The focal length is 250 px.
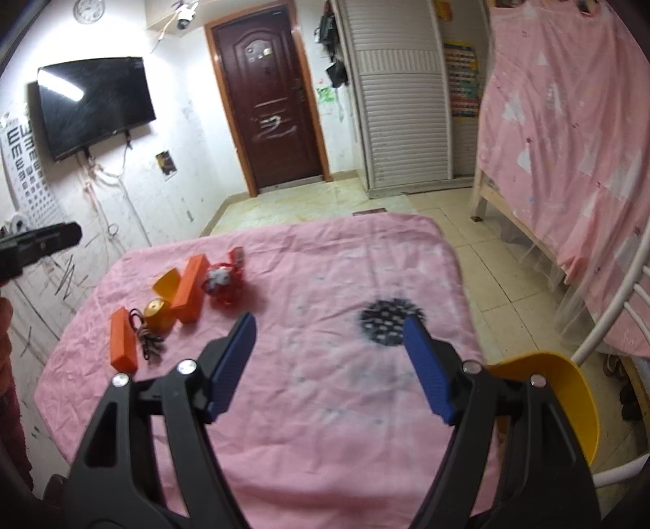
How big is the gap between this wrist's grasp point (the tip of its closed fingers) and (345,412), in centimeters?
6.5

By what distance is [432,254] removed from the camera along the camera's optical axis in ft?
0.806

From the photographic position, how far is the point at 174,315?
0.235 meters

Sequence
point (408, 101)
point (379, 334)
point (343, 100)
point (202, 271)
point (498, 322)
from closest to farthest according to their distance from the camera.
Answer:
point (379, 334)
point (202, 271)
point (498, 322)
point (408, 101)
point (343, 100)

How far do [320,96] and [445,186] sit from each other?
1.437 metres

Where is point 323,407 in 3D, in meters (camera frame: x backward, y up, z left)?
(-0.145, -0.100, 0.004)

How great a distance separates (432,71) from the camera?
55.28 inches

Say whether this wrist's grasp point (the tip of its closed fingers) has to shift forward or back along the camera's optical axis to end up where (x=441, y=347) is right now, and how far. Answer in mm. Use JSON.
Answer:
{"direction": "back", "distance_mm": 44}

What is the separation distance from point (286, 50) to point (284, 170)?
133.3cm

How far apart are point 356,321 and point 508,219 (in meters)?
1.594

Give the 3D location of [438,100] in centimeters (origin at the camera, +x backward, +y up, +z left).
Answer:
(-155.1, 122.1, -86.1)

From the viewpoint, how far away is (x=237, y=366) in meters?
0.086

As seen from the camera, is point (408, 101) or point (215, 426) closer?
point (215, 426)

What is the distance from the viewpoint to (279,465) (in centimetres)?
11.1

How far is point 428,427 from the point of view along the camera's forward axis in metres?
0.119

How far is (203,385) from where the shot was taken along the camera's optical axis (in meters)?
0.067

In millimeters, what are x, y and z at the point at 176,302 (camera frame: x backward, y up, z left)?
(-221, -47, 158)

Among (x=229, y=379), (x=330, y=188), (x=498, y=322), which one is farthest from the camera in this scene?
(x=330, y=188)

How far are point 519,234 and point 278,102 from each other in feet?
7.824

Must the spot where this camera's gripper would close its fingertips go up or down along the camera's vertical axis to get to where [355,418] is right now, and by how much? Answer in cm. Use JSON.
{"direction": "down", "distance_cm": 6.6}

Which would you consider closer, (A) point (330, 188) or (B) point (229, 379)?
(B) point (229, 379)

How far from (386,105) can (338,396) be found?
6.374 feet

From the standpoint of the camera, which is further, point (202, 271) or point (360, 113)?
point (360, 113)

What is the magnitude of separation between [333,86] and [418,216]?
72.93 inches

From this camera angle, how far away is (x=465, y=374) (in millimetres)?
68

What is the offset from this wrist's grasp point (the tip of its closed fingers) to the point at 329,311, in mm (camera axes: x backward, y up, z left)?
(-83, -11, 1)

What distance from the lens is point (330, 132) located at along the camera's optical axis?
7.459 feet
